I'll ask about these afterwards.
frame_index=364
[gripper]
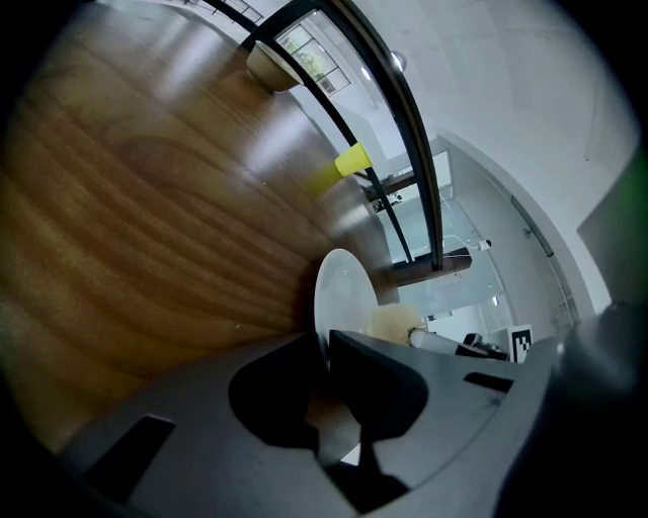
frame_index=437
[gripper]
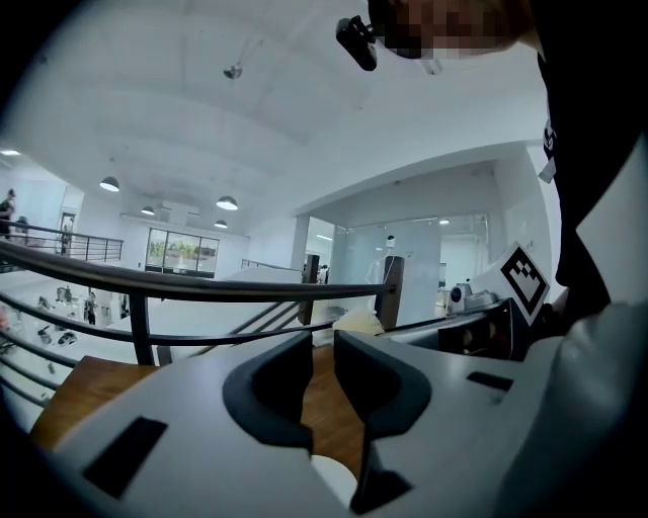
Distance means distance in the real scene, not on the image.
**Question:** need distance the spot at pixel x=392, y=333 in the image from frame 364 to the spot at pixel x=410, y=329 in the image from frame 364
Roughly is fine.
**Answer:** 2 centimetres

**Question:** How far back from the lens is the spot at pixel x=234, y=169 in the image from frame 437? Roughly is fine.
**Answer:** 343 centimetres

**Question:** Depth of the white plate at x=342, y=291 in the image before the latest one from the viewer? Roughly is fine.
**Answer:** 16 centimetres

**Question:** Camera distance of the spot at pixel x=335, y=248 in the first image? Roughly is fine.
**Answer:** 20 centimetres

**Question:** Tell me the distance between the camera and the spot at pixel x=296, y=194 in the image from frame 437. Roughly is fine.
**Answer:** 311 centimetres

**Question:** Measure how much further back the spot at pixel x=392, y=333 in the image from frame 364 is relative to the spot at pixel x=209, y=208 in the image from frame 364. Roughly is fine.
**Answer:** 8 centimetres

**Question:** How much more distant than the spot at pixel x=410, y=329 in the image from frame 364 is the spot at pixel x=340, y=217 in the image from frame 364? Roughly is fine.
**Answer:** 10 centimetres

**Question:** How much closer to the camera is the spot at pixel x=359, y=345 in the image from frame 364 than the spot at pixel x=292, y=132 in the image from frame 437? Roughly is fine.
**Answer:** 245 centimetres

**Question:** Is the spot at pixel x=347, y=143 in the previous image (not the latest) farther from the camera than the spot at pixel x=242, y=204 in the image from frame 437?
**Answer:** no

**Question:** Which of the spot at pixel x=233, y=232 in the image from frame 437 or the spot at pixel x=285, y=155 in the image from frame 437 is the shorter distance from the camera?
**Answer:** the spot at pixel x=285, y=155 in the image from frame 437

